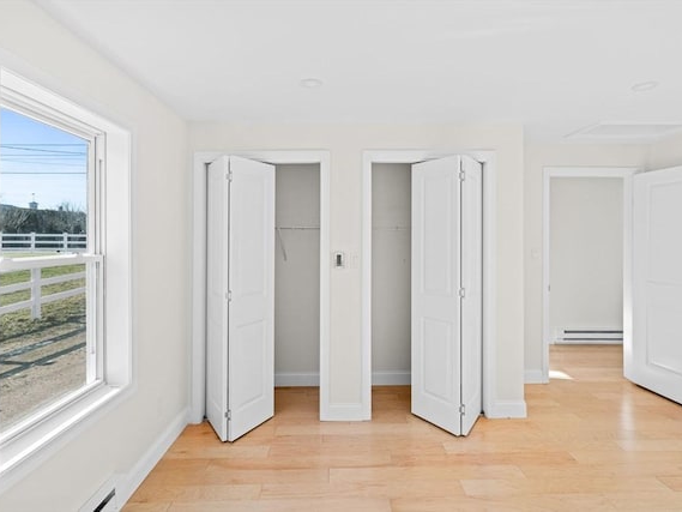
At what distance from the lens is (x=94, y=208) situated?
107 inches

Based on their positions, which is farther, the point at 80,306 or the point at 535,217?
the point at 535,217

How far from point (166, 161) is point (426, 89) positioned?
1845 mm

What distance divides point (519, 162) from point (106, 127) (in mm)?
3006

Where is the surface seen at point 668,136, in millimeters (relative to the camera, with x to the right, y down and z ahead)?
(3037, -1113, 4301)

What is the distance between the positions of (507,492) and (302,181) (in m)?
3.23

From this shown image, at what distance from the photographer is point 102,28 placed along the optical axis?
2.13 metres

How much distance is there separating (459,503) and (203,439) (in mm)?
1872

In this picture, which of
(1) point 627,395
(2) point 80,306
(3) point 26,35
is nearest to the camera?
(3) point 26,35

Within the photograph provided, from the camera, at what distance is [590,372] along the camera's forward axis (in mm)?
5088

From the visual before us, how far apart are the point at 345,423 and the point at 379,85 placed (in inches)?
100

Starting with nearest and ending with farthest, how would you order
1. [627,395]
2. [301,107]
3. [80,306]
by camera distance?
1. [80,306]
2. [301,107]
3. [627,395]

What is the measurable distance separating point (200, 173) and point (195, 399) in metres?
1.80

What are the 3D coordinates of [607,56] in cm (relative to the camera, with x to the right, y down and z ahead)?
(141, -105, 246)

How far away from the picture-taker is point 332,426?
370 centimetres

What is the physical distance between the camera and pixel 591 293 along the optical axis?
253 inches

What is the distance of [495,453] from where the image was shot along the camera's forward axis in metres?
3.18

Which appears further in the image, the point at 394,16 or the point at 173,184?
the point at 173,184

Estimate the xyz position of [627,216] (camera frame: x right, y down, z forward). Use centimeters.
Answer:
(290, -40, 471)

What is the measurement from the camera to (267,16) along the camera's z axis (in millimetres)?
2023

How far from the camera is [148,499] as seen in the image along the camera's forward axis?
2659mm

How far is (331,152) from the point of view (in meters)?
3.81

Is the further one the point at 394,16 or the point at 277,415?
the point at 277,415
